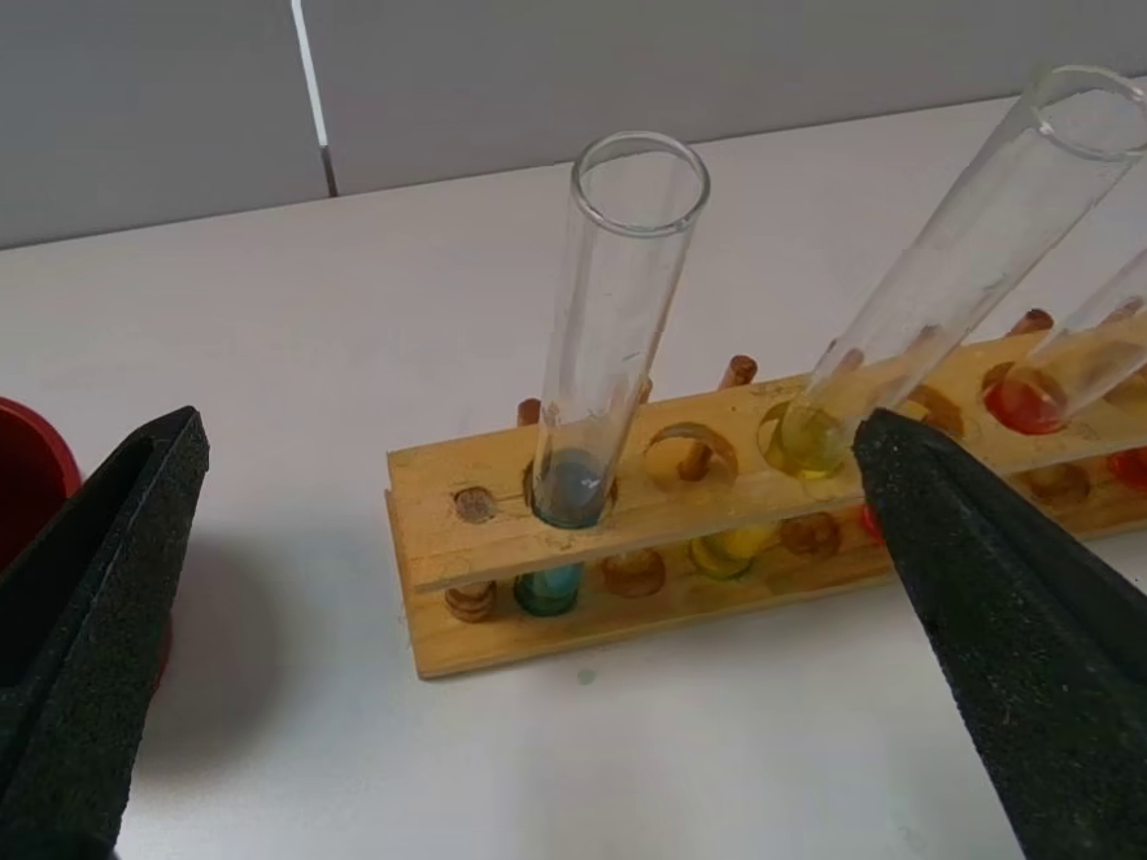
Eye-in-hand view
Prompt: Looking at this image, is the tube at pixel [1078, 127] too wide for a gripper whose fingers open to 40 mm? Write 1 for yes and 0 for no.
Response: 0

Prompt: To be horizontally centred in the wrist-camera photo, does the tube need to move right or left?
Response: left

